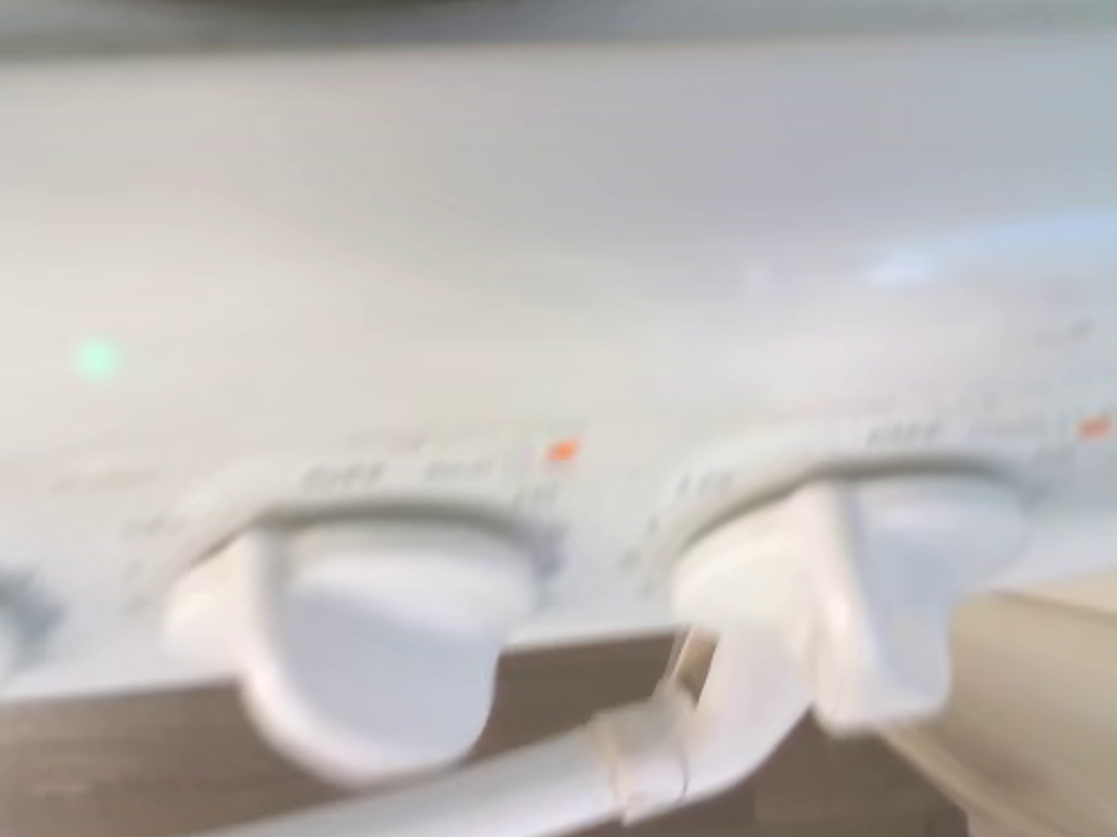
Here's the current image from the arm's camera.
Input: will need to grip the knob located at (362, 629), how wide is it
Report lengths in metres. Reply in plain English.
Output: To fit around the knob located at (362, 629), the fingers should spread 0.045 metres.
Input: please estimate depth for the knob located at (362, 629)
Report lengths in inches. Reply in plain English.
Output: The distance between the lens and the knob located at (362, 629) is 6.7 inches.
